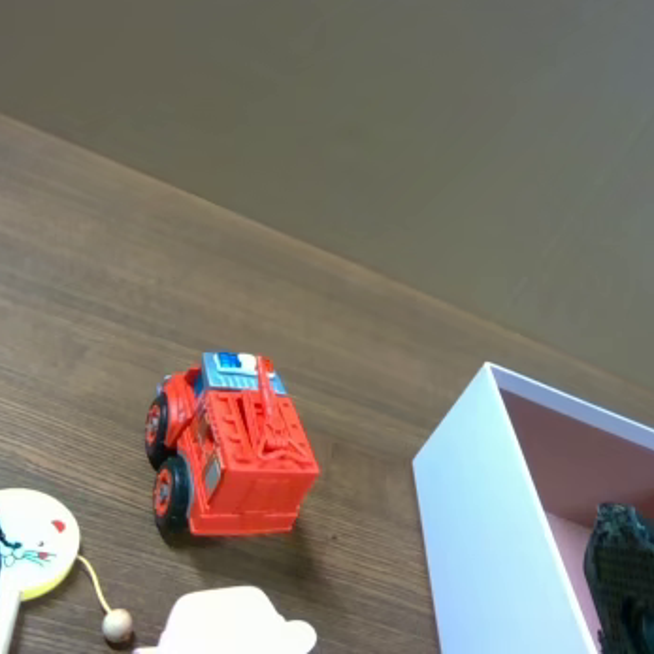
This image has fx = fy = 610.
Operator: In top-left-origin pixel coordinates, would checking whether the y of the white toy located at (227, 622) exceeds the y of the red toy located at (227, 440) return true?
Robot: yes
Operator: Is it false that the white toy located at (227, 622) sits left of the photo's centre?
Robot: no
Operator: Suppose the white toy located at (227, 622) gets bumped leftward in the photo. Does that move it toward the centre?
Robot: no
